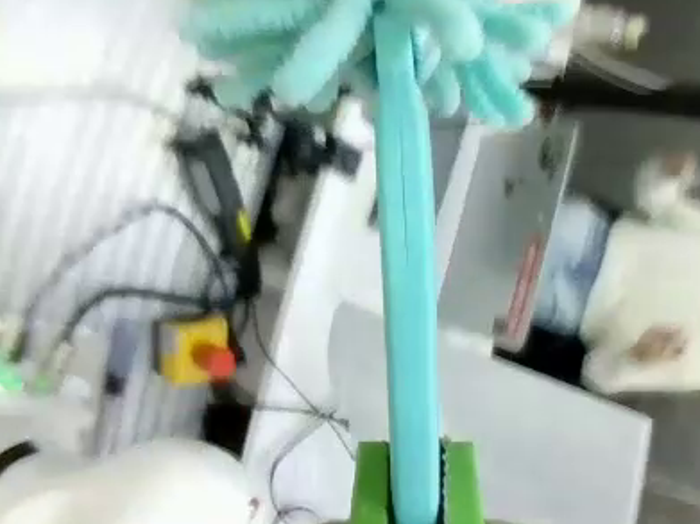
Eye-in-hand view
Operator: Would point (x=509, y=306) be farther from the viewpoint than point (x=400, y=229)?
A) Yes
B) No
Robot: A
Operator: what is distance between point (x=509, y=306) and point (x=468, y=388)
A) 418 millimeters
B) 739 millimeters
C) 1306 millimeters
D) 2308 millimeters
Robot: A
Operator: How far is it from point (x=400, y=229) over to point (x=332, y=142)?
A) 738 millimeters
B) 1579 millimeters
Robot: A
Operator: Which has the larger distance to the camera, point (x=495, y=181) or point (x=332, y=142)?
A) point (x=495, y=181)
B) point (x=332, y=142)
Robot: A
